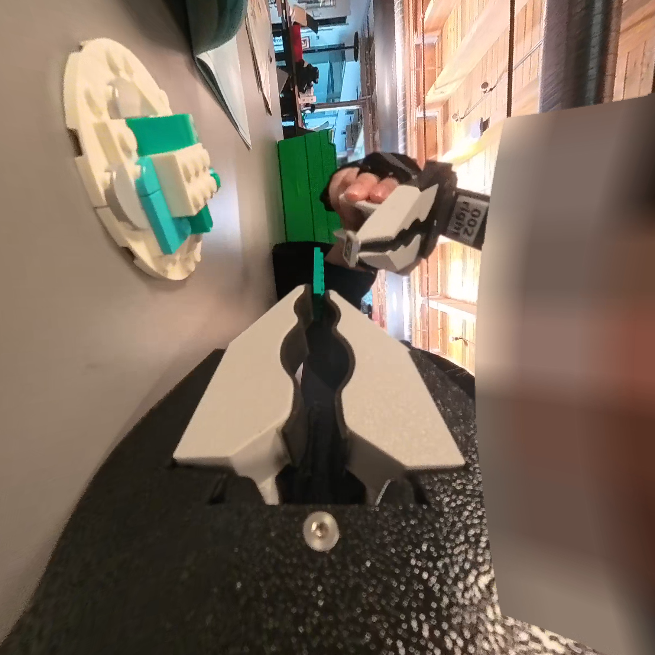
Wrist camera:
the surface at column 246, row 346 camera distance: 9.5 centimetres
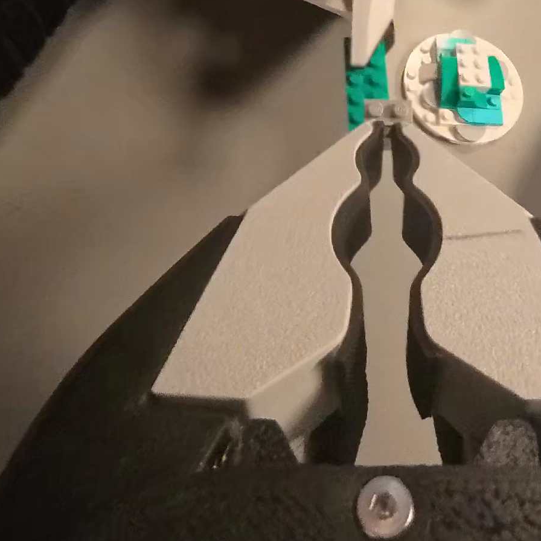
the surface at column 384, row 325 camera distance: 20.9 centimetres
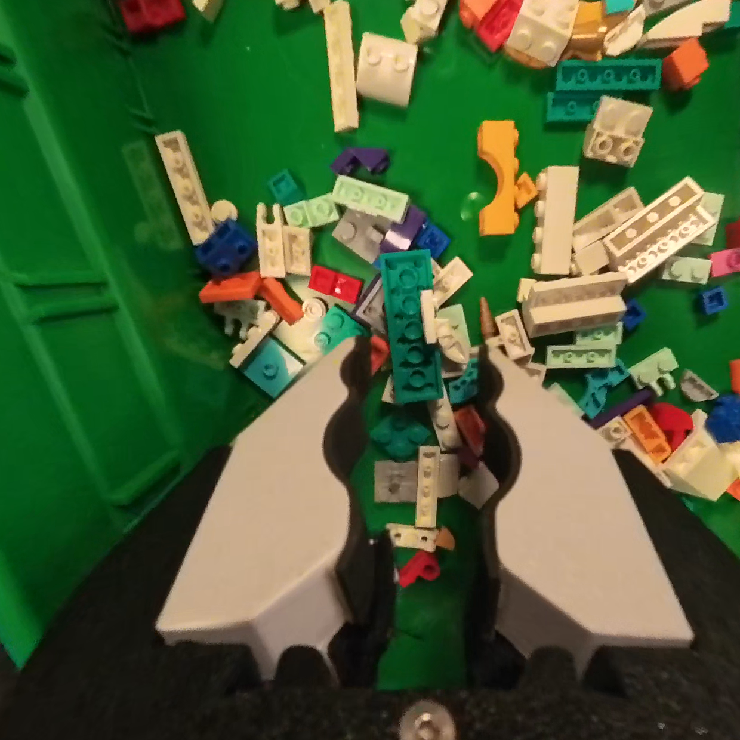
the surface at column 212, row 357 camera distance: 15.9 centimetres
